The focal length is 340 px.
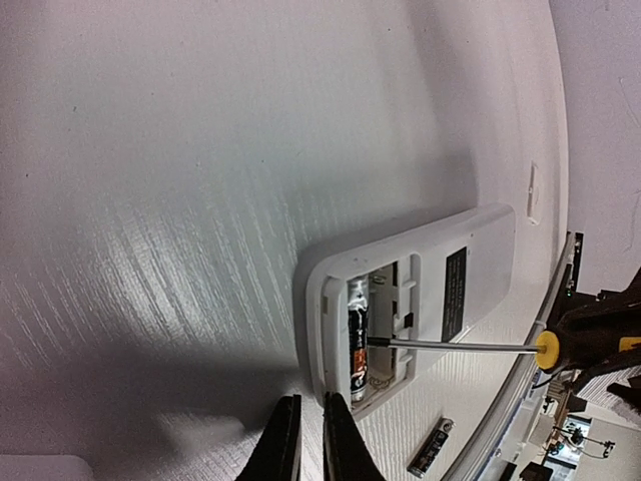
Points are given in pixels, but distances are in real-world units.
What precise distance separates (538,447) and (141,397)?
3.025ft

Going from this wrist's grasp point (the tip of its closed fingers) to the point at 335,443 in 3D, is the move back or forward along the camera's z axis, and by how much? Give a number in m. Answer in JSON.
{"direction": "back", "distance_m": 0.026}

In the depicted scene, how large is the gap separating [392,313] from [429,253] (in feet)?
0.07

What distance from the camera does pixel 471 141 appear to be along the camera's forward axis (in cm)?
16.0

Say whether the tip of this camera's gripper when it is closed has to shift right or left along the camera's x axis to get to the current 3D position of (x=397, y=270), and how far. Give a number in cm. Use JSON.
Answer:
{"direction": "right", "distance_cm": 2.6}

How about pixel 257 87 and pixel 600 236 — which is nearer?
pixel 257 87

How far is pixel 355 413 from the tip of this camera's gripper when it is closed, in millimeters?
16

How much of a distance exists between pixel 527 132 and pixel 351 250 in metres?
0.24

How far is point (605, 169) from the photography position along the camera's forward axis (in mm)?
454

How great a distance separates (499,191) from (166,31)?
0.21m

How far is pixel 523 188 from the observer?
9.52 inches

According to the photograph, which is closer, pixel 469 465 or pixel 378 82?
pixel 378 82

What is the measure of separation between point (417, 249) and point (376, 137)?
3.8 centimetres

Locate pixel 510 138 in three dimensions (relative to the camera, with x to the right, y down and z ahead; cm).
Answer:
(14.2, -6.8, 20.9)

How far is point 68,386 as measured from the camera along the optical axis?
0.05m

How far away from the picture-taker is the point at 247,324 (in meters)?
0.08

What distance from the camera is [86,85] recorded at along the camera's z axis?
51mm

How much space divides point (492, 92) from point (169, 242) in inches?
7.96

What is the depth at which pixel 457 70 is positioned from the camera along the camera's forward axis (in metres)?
0.14

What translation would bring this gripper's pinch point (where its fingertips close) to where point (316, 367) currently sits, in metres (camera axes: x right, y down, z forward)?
(0.002, -0.014, 0.002)

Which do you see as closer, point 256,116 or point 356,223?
point 256,116

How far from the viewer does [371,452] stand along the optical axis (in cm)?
13.3

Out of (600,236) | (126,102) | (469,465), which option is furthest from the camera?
(600,236)

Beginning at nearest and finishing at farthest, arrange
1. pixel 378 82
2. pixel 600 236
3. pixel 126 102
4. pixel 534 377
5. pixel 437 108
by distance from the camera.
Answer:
pixel 126 102, pixel 378 82, pixel 437 108, pixel 534 377, pixel 600 236

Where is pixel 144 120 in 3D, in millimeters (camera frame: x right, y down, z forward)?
(-34, -23, 61)

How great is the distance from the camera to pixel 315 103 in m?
0.09

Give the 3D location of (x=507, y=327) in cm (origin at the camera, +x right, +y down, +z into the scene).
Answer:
(17.5, 8.3, 26.4)
